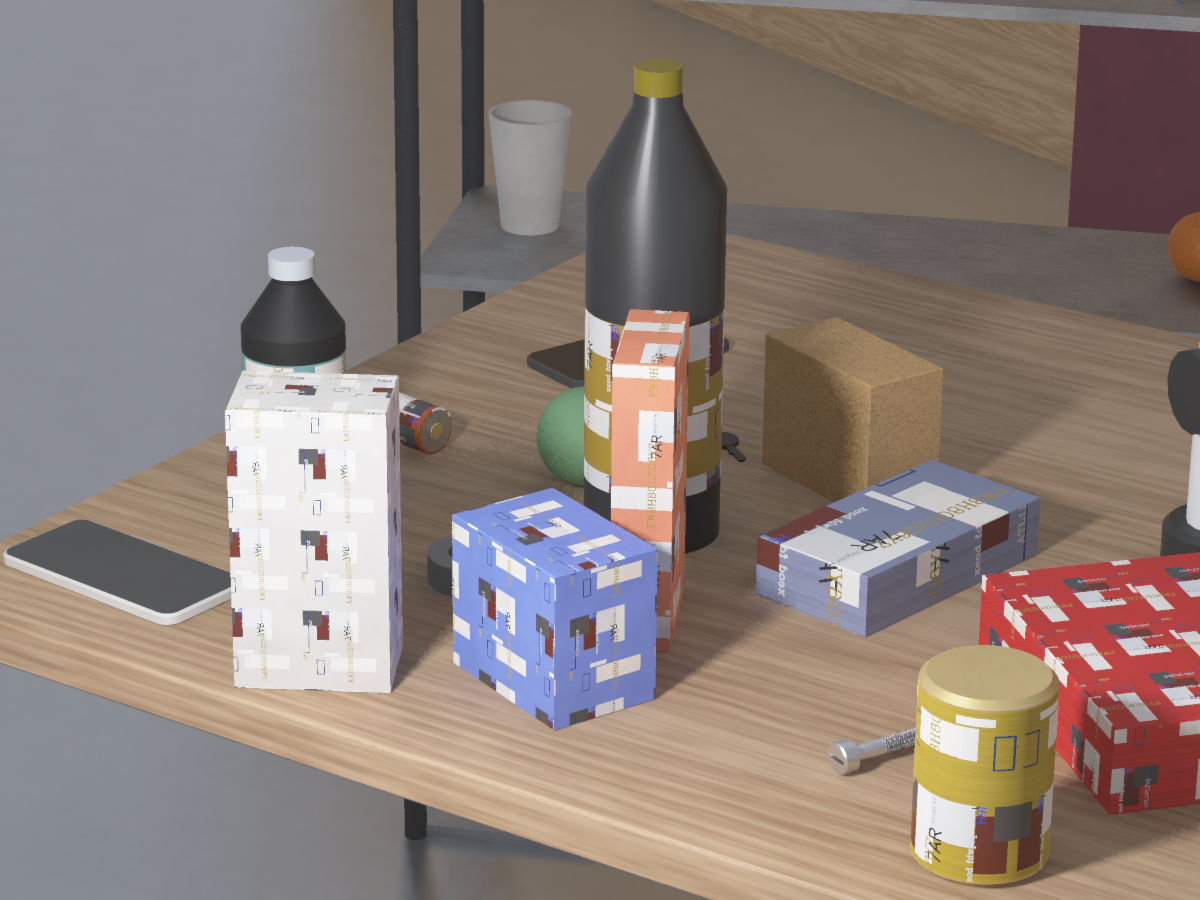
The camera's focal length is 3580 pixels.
| the can seen at (x=984, y=765) longest visible dimension (centimeters) | 13 |
| the box seen at (x=315, y=531) actual length (centimeters) | 19 |
| the box seen at (x=315, y=531) width (real) (centimeters) | 10 |
| breadth of the can seen at (x=984, y=765) (centimeters) | 7 |
| camera range to the box seen at (x=315, y=531) (centimeters) | 206 |
| the can seen at (x=984, y=765) depth from viewpoint (centimeters) | 186 |
